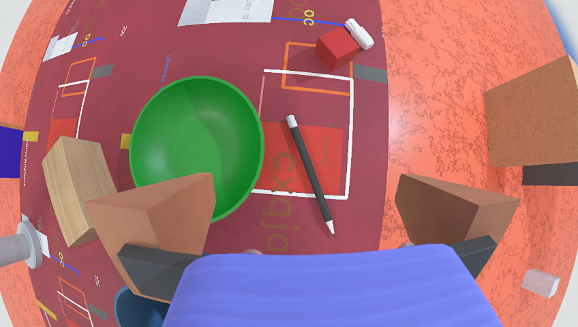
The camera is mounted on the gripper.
(1) Tell me the distance from the camera to the bowl near <200, 139>.
a. 21 cm
b. 11 cm
Solution: a
(2) Tell me the distance from the camera to the block near <75, 184>.
a. 23 cm
b. 15 cm
c. 53 cm
d. 35 cm
Solution: b
(3) Tell me the distance from the camera to pixel <513, 135>.
a. 130 cm
b. 89 cm
c. 191 cm
d. 280 cm
Solution: b
(4) Tell me the distance from the camera to pixel <256, 161>.
a. 5 cm
b. 9 cm
c. 19 cm
Solution: c
(5) Tell me the distance from the camera to the pen near <311, 172>.
a. 30 cm
b. 21 cm
Solution: b
(6) Tell me the distance from the camera to the plug near <359, 34>.
a. 22 cm
b. 31 cm
Solution: a
(7) the depth at the cube near <336, 48>?
a. 19 cm
b. 10 cm
Solution: a
